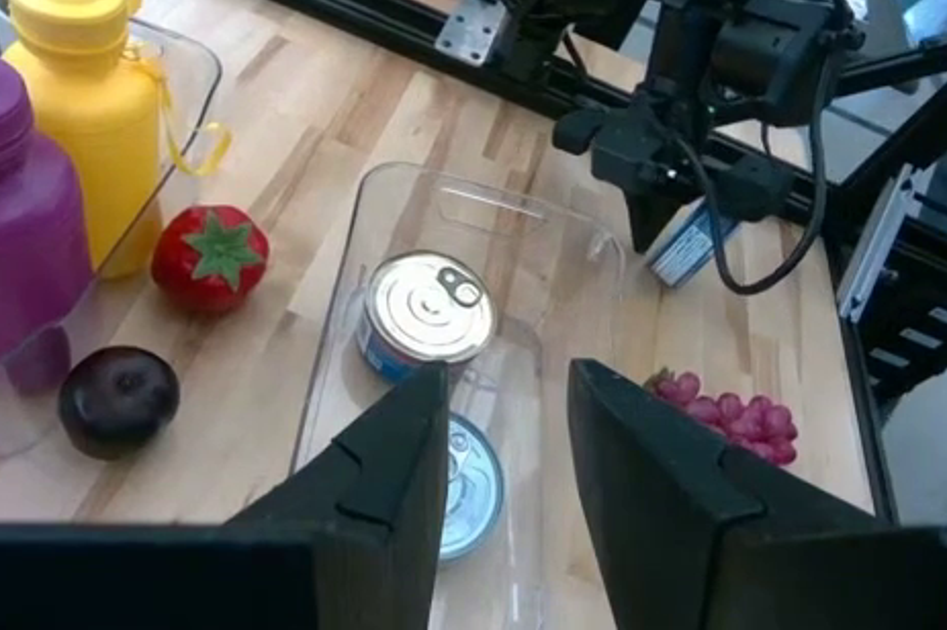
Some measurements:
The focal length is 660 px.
For avoiding the dark plum, which lateral direction is correct for the gripper? -> Right.
Horizontally in the frame, is the hand to the right or left of the strawberry located at (213,256)? -> Right.
Direction in the image for moving the strawberry located at (213,256) to the dark plum? Answer up or down. -> Down.
